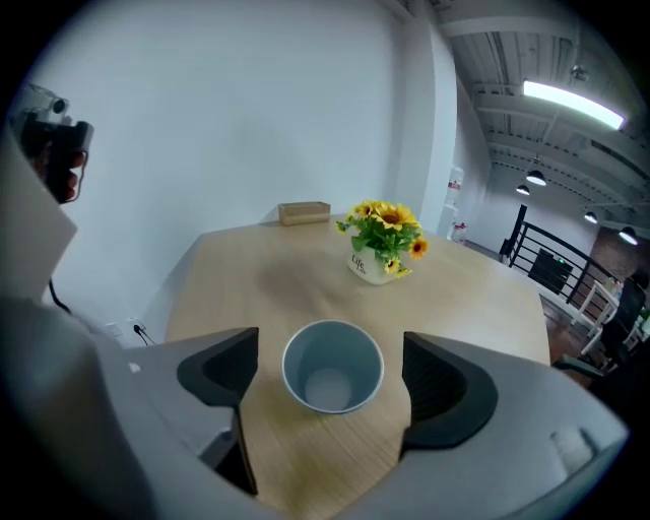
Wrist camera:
The distance from the camera to the point at 384,298 is 11 in.
Comparing the point at 462,279 with the sunflowers at 385,240, the nearer to the camera is the sunflowers at 385,240.
Of the point at 251,360 and the point at 192,255, the lower depth value goes to the point at 251,360.
